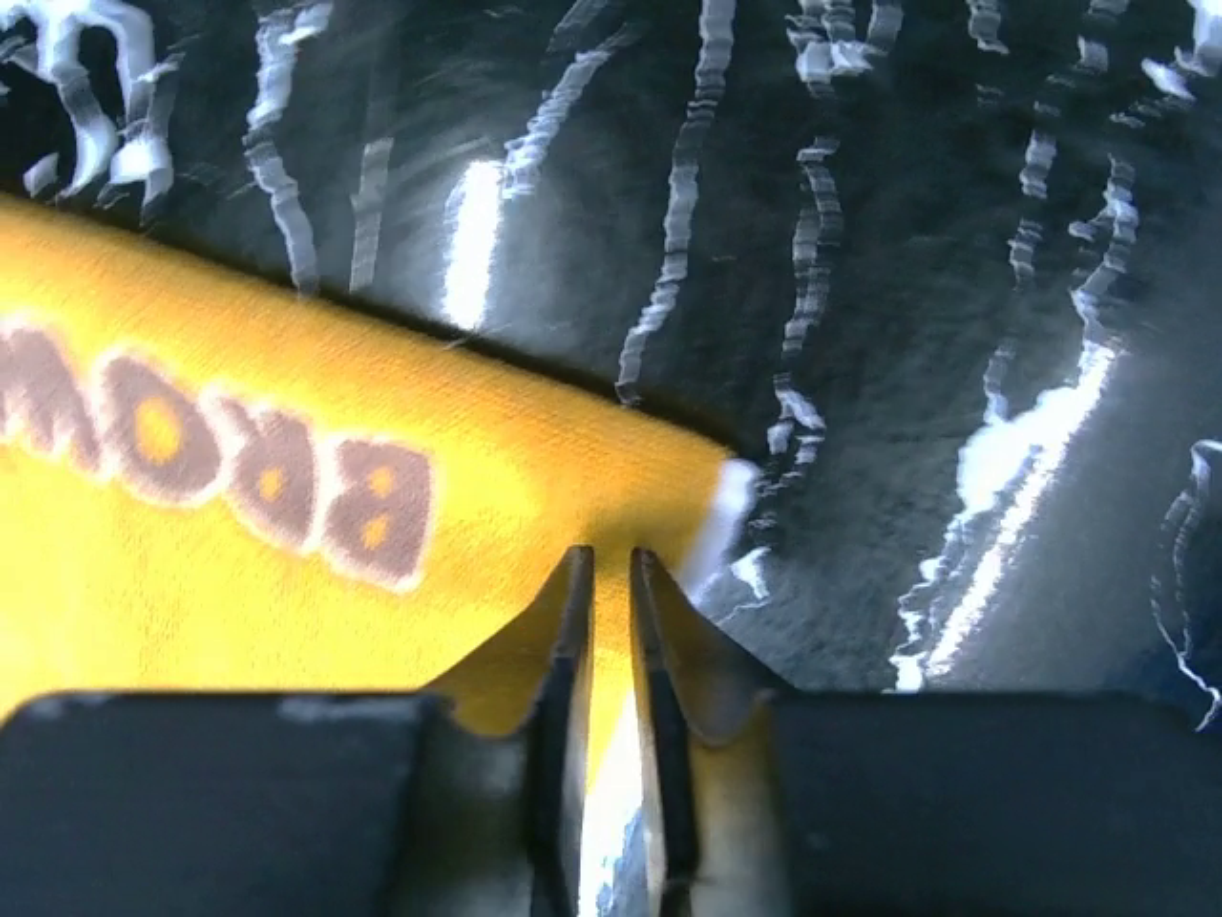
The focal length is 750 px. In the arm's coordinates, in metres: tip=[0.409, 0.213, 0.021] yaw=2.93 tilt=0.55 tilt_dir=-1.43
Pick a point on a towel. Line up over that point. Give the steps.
Towel: pixel (270, 488)
Going straight down, the gripper lands at: (611, 559)
Error right in the picture ≈ -0.074 m
Error up in the picture ≈ 0.011 m
Picture right, in the arm's axes = (cos(yaw), sin(yaw)) = (cos(2.93), sin(2.93)) = (-0.978, 0.210)
Picture up, in the arm's axes = (-sin(yaw), cos(yaw)) = (-0.210, -0.978)
Move = error right × picture right + error up × picture up = -0.074 × (-0.978, 0.210) + 0.011 × (-0.210, -0.978) = (0.070, -0.026) m
New position = tip + move = (0.409, 0.213) + (0.070, -0.026) = (0.479, 0.187) m
Distance to move = √(0.070² + (-0.026)²) = 0.075 m
Lined up already (within 0.02 m)? 0.075 ≥ 0.02, so no
